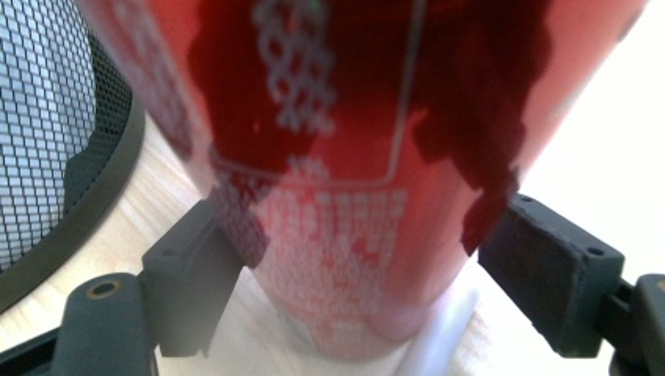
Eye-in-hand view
Which is the more distant of the spot at pixel (x=82, y=180) and the spot at pixel (x=432, y=353)?
[A] the spot at pixel (x=432, y=353) [B] the spot at pixel (x=82, y=180)
B
For this image, is the spot at pixel (x=35, y=325) less than 10 cm away from the camera?
[A] No [B] Yes
A
Let me know the depth of the spot at pixel (x=19, y=273).
[A] 26.5 cm [B] 38.7 cm [C] 12.4 cm [D] 18.1 cm
C
how far is the spot at pixel (x=35, y=325) from the spot at pixel (x=71, y=94) in real life
[A] 8.7 cm [B] 18.3 cm
A
